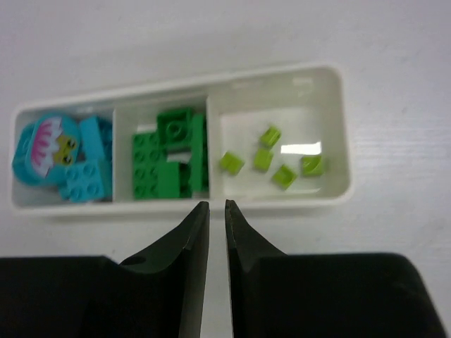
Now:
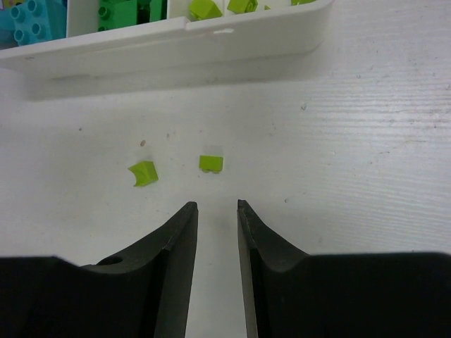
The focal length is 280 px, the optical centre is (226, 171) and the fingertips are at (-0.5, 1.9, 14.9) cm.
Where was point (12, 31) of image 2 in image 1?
[60, 182]
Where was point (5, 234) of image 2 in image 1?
out of view
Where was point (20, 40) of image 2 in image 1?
[75, 199]
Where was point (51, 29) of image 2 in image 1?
[103, 189]
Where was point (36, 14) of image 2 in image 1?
[90, 175]
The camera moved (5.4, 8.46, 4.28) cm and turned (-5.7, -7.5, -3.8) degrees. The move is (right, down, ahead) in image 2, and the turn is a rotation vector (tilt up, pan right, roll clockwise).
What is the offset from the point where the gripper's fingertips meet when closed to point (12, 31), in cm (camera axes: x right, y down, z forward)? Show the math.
Same point in image 1: (60, 182)
Lens distortion: small
With the camera's turn undone = (60, 182) rotated by (5.7, 7.5, 3.8) degrees = (106, 145)
Parallax in y = 145 - 31 = 114 px
Pixels from centre = 145 - 171 = -26 px
Depth = (focal length * move down - pixels from centre * move ahead) / parallax = (280 * 8.46 - (-26) * 4.28) / 114 = (2368.8 - (-111.28)) / 114 = 2480.08 / 114 = 21.8 cm
Right of the camera: about -17.0 cm
Down from the camera: about -11.1 cm
Offset = (right, down, depth) - fingertips = (-17.0, -11.1, 21.8) - (-0.5, 1.9, 14.9) = (-16.5, -13.0, 6.9) cm
Would the fingertips close on that exact spot? no
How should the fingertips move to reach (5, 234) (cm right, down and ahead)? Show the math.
Same point in image 1: out of view, so can't triangulate
Estimated depth: about 28.5 cm
Right of the camera: about -22.9 cm
Down from the camera: about 6.5 cm
Offset = (right, down, depth) - fingertips = (-22.9, 6.5, 28.5) - (-0.5, 1.9, 14.9) = (-22.4, 4.6, 13.6) cm
Would the fingertips close on that exact spot? no
